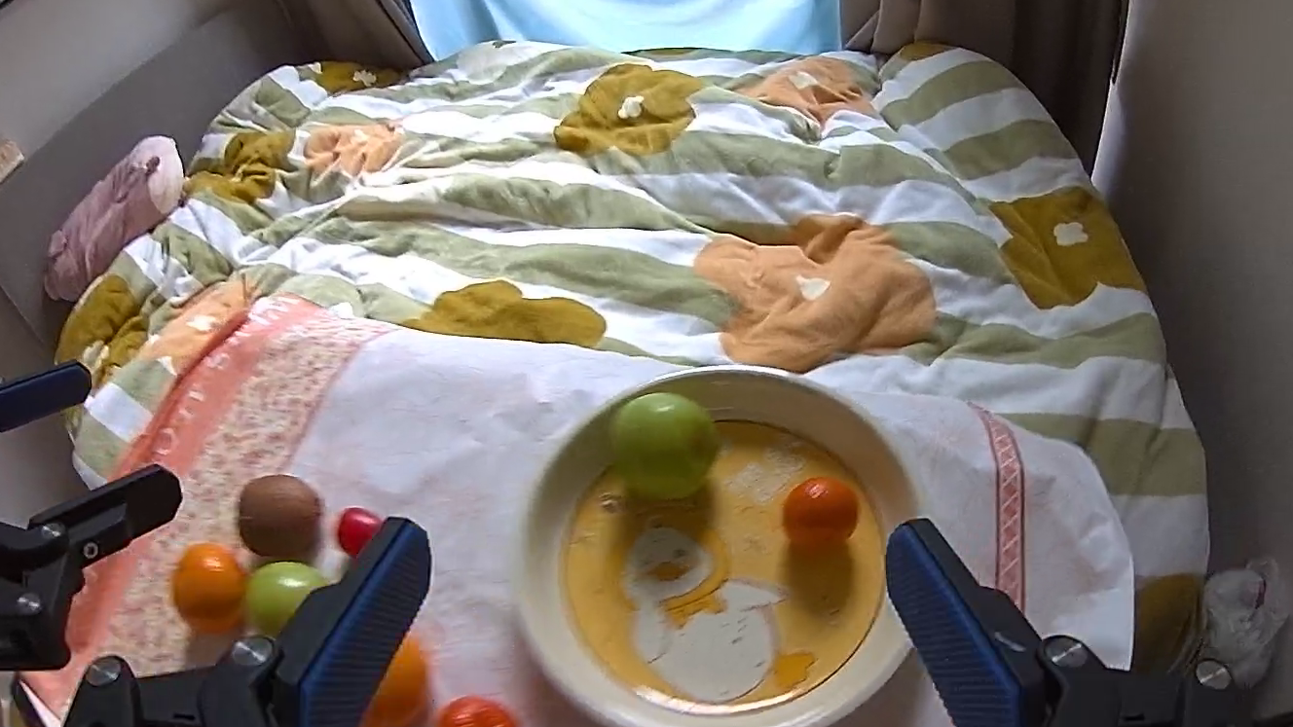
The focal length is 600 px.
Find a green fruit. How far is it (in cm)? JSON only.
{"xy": [660, 434], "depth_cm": 28.4}
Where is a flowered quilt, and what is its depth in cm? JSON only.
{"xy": [860, 223], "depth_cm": 70.7}
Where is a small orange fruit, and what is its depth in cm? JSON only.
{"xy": [205, 579], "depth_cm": 25.9}
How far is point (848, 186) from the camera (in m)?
0.733
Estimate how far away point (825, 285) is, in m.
0.652
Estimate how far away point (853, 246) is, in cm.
68.4
